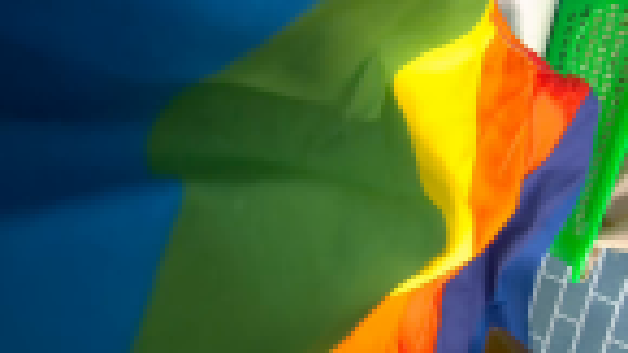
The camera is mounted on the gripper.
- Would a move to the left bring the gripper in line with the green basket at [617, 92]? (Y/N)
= N
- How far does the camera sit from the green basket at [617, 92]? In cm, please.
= 36.0
